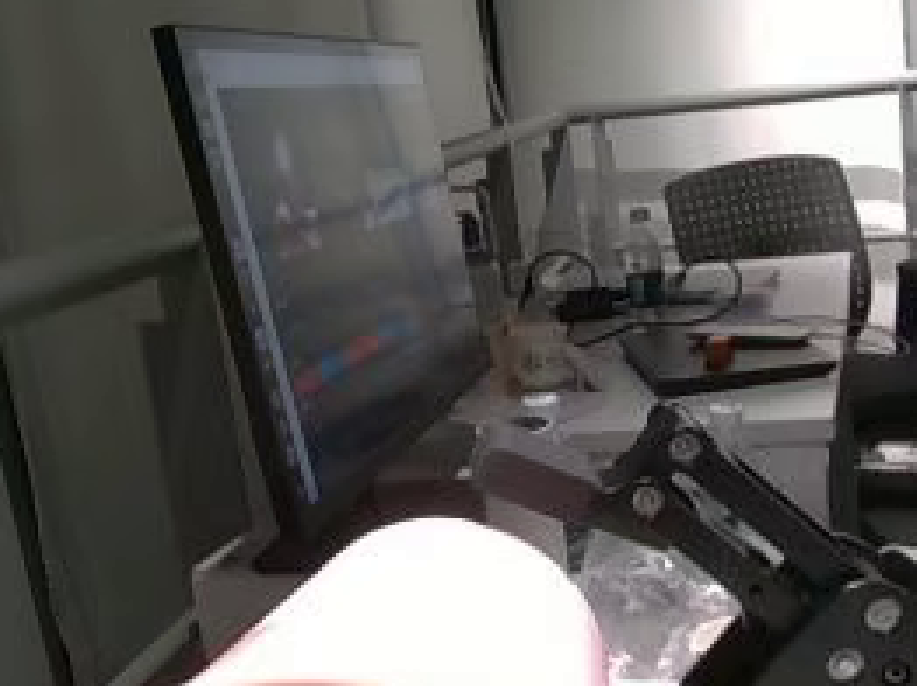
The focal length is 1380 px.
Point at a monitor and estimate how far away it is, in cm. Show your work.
Position in the image: (309, 131)
Opposite edges: (284, 37), (387, 455)
Size in pixels = sqrt((387 - 284)^2 + (455 - 37)^2) = 431 px
Real size ≈ 35.2 cm
Distance from the camera = focal length * real size / size in pixels = 1380 * 35.2 / 431 = 112.7 cm
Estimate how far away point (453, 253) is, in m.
1.597
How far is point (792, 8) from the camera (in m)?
2.984
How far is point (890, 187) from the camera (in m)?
3.016
